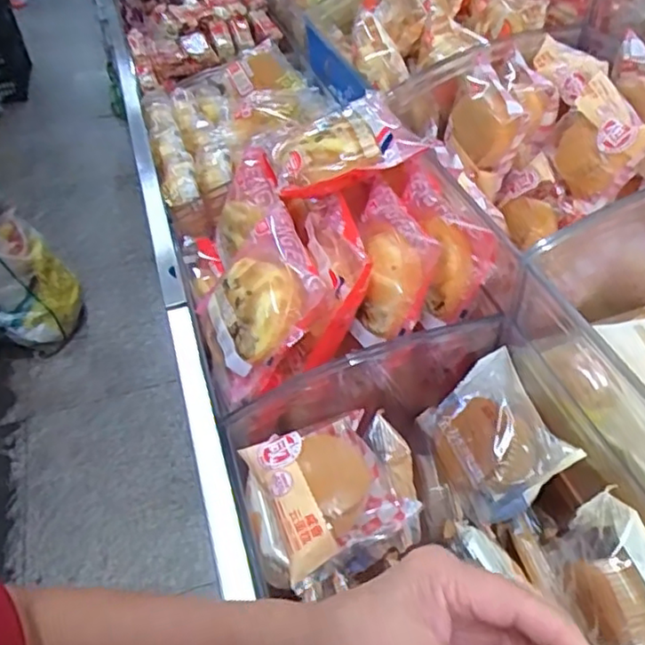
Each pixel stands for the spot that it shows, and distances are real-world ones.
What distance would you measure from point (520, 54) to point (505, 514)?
48.2 cm

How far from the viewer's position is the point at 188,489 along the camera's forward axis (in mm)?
1520

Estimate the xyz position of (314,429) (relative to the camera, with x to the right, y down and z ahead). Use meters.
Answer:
(-0.007, 0.086, 0.513)

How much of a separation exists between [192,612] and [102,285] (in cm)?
182.3

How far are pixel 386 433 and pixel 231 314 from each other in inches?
6.41

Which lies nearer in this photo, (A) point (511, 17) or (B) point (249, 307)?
(B) point (249, 307)

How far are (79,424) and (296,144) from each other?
1299mm

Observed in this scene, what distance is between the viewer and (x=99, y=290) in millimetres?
2016

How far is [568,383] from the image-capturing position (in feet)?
1.611

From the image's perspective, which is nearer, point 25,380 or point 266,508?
point 266,508

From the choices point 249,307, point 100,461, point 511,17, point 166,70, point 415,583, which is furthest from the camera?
point 100,461

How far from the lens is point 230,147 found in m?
0.755

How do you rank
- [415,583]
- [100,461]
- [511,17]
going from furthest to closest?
1. [100,461]
2. [511,17]
3. [415,583]

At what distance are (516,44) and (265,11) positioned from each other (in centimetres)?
49.9

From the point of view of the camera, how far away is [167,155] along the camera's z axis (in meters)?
0.777

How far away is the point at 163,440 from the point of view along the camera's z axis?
5.258ft

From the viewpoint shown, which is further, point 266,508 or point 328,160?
point 328,160

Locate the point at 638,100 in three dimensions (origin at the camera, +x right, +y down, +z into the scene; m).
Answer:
(0.293, -0.206, 0.592)

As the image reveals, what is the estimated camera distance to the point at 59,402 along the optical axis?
170.7 cm

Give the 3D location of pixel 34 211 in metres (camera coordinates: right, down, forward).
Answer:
(-1.028, -0.398, 2.274)

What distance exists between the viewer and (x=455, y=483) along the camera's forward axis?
48.3 centimetres

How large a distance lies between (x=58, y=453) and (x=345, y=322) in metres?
1.301

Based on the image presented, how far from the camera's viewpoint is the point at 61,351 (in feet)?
6.013
